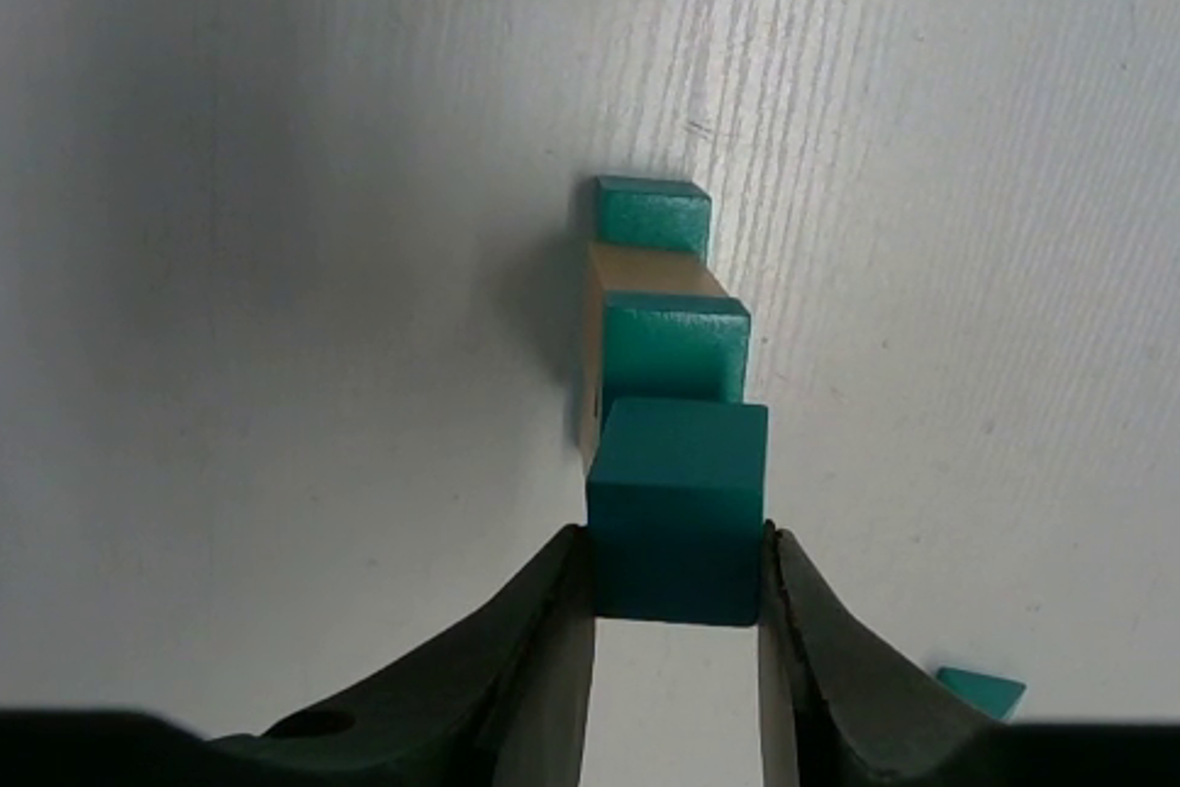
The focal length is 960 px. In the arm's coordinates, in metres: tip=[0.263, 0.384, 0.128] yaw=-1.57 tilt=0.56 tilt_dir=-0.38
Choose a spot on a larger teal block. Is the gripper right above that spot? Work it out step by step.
Larger teal block: at (666, 347)
Spot straight below the gripper: (679, 547)
Error right in the picture ≈ 0.002 m
Error up in the picture ≈ 0.026 m
Picture right, in the arm's axes = (cos(yaw), sin(yaw)) = (cos(-1.57), sin(-1.57)) = (0.001, -1.000)
Picture up, in the arm's axes = (-sin(yaw), cos(yaw)) = (1.000, 0.001)
Move = error right · picture right + error up · picture up = 0.002 · (0.001, -1.000) + 0.026 · (1.000, 0.001) = (0.026, -0.002) m
New position = tip + move = (0.263, 0.384) + (0.026, -0.002) = (0.289, 0.382) m
Length of the move = √(0.026² + (-0.002)²) = 0.026 m
Lined up (within 0.02 m)? 0.026 ≥ 0.02, so no
